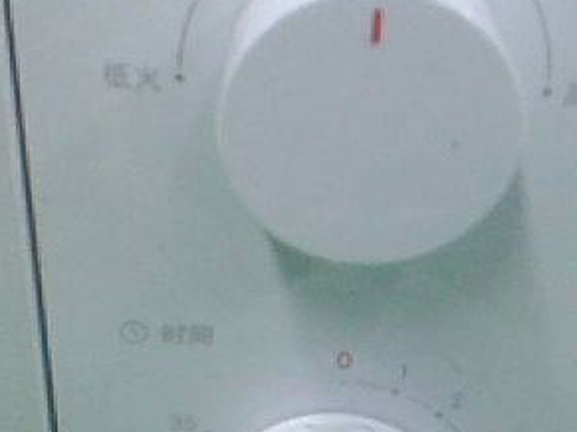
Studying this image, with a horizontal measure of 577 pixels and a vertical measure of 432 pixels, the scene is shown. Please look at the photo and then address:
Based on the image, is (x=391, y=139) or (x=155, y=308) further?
(x=155, y=308)

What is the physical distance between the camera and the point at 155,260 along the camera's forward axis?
0.142m

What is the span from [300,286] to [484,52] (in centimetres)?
4.7

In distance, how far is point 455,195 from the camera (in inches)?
4.68

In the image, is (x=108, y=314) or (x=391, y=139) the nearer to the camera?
(x=391, y=139)

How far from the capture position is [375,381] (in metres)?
0.151

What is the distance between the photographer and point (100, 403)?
152mm

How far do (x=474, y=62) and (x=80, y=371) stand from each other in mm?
76

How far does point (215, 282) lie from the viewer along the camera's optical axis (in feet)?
0.469

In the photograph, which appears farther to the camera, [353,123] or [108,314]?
[108,314]

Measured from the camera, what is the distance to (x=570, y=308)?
0.474 feet

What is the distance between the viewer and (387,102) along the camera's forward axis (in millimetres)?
114

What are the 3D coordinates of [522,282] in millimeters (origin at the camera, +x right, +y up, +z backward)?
(34, -10, -142)

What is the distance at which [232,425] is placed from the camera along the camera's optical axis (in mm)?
154

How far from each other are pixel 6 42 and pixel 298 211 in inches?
1.68

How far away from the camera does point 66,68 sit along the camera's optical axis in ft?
0.422

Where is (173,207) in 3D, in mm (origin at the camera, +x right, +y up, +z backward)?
(-16, 1, -138)

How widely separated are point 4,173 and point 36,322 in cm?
2.4

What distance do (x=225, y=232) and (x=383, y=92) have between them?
0.119 feet

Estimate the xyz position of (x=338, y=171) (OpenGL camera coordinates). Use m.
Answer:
(0.006, 0.005, -0.118)

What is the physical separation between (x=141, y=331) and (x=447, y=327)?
4.5 cm
